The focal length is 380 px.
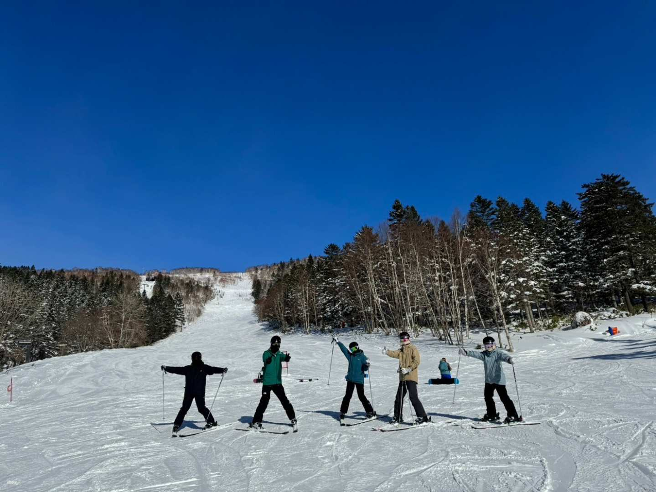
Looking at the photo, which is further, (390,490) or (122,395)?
(122,395)

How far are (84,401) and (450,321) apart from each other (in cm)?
3505

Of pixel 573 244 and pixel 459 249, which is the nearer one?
pixel 459 249

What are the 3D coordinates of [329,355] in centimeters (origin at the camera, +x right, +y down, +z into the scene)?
(14, 819, 2839)

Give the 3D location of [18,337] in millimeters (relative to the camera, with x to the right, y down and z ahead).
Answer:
(-31355, 9259, 38500)

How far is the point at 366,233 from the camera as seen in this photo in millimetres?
42531

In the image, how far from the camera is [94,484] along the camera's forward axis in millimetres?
5453

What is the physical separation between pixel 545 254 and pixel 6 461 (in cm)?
4758

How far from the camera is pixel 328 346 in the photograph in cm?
3212

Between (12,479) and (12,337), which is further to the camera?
(12,337)

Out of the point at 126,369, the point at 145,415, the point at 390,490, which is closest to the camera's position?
the point at 390,490

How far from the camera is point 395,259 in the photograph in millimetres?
41281

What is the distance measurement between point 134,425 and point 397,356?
23.9 feet

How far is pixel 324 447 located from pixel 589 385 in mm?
9440

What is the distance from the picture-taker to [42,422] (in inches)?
465

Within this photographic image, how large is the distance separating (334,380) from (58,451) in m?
12.3

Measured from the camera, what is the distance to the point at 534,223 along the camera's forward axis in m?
47.9

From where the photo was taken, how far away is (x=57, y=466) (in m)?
6.58

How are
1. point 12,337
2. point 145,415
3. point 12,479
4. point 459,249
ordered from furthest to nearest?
point 12,337, point 459,249, point 145,415, point 12,479

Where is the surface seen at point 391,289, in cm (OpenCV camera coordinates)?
(700, 486, 4200)

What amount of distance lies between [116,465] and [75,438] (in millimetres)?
3697

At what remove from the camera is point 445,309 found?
33344 mm

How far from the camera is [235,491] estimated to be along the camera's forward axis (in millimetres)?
4879
